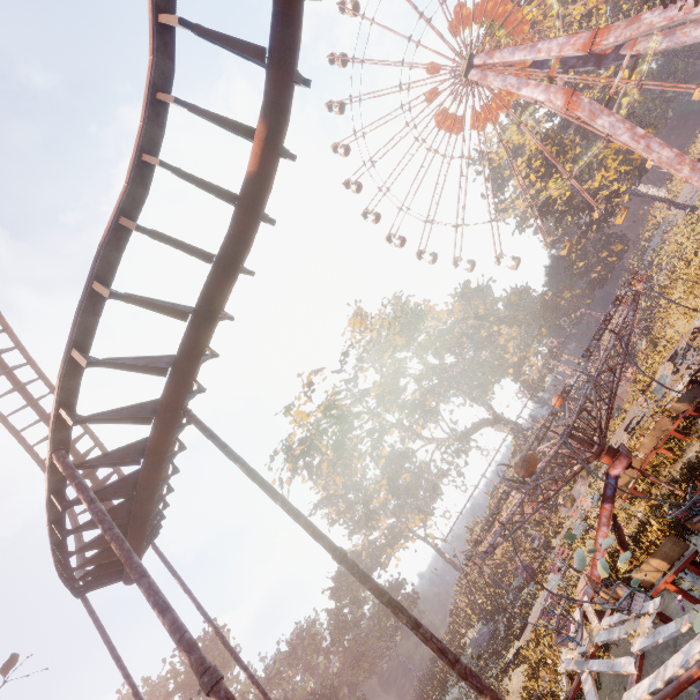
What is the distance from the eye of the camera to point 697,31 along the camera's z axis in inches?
1317

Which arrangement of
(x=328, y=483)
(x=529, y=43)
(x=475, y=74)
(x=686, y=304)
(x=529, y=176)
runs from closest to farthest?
(x=686, y=304) → (x=529, y=43) → (x=475, y=74) → (x=529, y=176) → (x=328, y=483)

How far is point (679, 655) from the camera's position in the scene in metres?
6.03

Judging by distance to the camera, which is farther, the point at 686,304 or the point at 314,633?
the point at 314,633

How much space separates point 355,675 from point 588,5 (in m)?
104

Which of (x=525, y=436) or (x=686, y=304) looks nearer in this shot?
(x=686, y=304)

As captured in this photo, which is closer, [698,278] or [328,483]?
[698,278]

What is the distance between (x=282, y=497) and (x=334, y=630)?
66174 mm

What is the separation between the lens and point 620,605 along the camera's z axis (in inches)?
291

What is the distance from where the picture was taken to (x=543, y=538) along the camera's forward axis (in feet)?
94.7

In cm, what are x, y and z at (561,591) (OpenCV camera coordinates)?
(945, 1083, 1656)

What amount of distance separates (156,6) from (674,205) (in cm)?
5889

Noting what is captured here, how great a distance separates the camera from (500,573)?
3723 centimetres

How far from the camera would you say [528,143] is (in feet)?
265

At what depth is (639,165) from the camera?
47.4 m

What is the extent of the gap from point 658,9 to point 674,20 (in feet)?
4.78

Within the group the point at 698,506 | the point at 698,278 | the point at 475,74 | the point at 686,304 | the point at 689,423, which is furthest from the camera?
the point at 475,74

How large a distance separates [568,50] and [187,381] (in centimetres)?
4583

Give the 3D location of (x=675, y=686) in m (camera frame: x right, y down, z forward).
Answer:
(5.11, 5.30, 5.84)

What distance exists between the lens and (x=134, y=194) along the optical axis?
15.3ft

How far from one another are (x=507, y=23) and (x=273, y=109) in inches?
1980

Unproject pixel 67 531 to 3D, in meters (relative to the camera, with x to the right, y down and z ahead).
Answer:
(-4.97, 3.20, 6.36)

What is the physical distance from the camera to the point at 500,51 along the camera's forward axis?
125 feet
